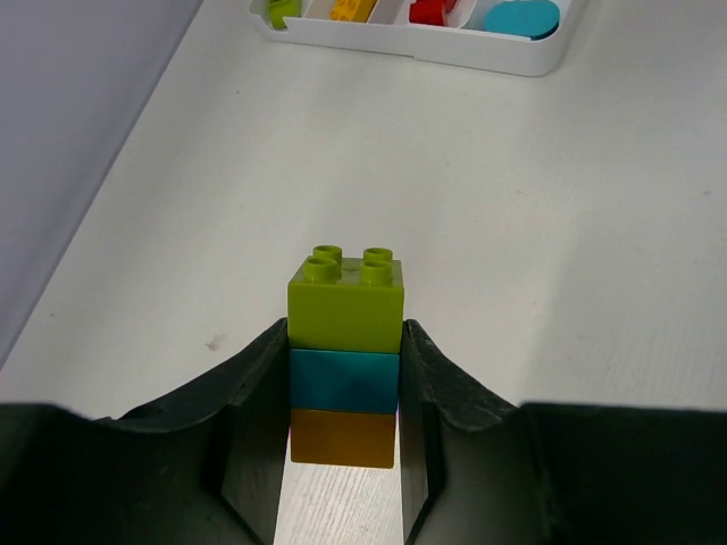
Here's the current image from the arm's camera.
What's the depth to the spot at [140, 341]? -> 44.6 centimetres
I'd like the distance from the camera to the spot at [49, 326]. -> 49.5 centimetres
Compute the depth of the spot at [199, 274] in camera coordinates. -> 44.7 centimetres
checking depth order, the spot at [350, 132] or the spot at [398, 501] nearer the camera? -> The spot at [398, 501]
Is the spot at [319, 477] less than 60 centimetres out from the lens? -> Yes
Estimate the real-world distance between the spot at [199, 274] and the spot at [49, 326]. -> 20.3 centimetres
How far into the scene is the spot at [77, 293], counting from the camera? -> 49.6 centimetres
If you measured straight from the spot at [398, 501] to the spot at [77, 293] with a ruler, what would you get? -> 41.3 centimetres
